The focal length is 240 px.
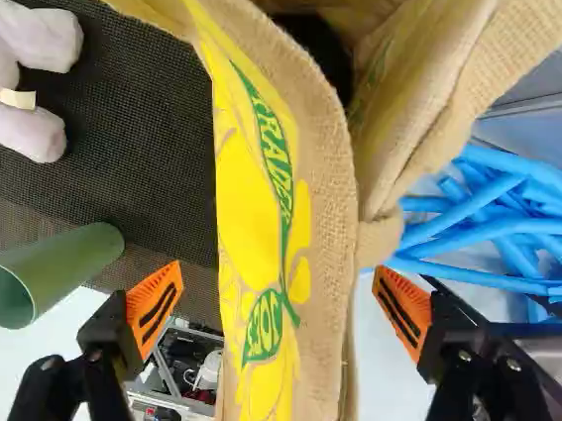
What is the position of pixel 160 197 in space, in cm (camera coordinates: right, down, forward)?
(-19.5, -2.0, 37.9)

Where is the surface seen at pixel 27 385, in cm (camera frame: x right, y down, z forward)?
(-10.2, 7.1, 8.7)

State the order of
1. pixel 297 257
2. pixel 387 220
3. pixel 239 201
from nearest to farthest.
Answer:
pixel 387 220, pixel 297 257, pixel 239 201

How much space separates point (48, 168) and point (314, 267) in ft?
1.557

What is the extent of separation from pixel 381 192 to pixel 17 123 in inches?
16.93

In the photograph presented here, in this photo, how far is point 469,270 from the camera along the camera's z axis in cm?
91.8

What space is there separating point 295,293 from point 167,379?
0.732m

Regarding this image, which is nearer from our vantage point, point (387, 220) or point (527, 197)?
point (387, 220)

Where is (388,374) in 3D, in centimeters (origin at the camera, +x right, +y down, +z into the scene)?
(57.8, 89.0, 124.9)

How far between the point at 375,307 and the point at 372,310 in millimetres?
22

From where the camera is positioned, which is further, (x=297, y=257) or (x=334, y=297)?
(x=297, y=257)

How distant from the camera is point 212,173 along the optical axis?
367 millimetres

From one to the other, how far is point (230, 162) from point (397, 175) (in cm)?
20.9

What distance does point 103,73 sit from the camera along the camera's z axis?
1.101 feet

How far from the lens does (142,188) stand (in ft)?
1.235

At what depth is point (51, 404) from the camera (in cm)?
8.5

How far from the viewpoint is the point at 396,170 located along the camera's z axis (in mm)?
92

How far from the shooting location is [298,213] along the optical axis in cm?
12.9

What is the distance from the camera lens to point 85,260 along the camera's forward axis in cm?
31.5

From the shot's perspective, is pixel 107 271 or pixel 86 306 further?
pixel 86 306

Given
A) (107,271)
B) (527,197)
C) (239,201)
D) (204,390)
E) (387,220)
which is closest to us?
(387,220)

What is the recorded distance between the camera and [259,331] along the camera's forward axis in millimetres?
231

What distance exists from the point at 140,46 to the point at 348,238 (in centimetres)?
39.7
